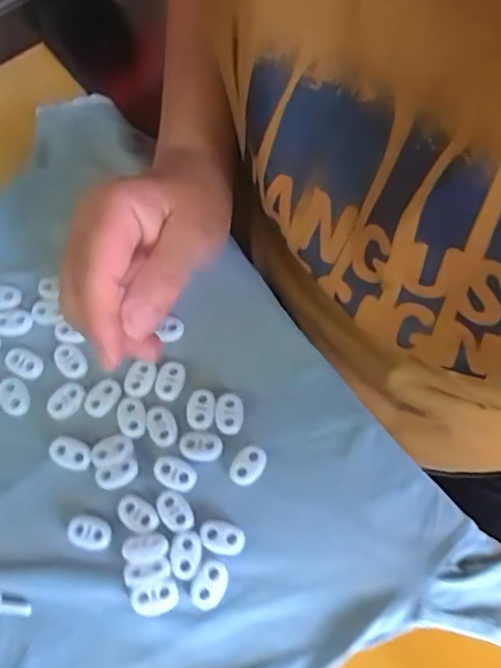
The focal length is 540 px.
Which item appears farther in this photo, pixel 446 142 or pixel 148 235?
pixel 148 235

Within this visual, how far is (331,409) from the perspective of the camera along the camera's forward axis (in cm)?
29.3

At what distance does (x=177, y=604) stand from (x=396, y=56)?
0.836ft

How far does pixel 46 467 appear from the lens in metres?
0.28

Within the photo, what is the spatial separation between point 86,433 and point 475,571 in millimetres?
211

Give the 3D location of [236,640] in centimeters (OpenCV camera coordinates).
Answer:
(-0.7, 14.8, 24.9)

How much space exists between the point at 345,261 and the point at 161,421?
128 mm

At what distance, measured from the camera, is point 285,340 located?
0.32 meters

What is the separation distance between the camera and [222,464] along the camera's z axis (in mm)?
281

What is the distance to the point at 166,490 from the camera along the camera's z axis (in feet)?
0.90

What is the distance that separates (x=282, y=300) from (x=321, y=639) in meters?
0.18

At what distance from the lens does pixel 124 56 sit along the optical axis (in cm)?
50.7

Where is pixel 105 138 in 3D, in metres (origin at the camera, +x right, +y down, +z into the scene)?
(-0.098, -0.130, 0.375)

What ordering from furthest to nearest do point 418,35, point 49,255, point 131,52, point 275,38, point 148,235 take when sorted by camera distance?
point 131,52, point 49,255, point 148,235, point 275,38, point 418,35

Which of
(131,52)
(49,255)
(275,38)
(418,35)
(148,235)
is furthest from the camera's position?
(131,52)

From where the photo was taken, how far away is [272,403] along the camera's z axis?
0.975 ft

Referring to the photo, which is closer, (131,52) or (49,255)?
(49,255)

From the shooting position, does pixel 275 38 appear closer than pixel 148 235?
Yes

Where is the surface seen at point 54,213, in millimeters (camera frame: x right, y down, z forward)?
(-127, -77, 357)

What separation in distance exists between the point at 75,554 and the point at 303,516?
0.12 m

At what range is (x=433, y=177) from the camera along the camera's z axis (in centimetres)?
20.8

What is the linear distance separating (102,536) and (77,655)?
0.183 ft

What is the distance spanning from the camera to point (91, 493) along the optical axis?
276 mm
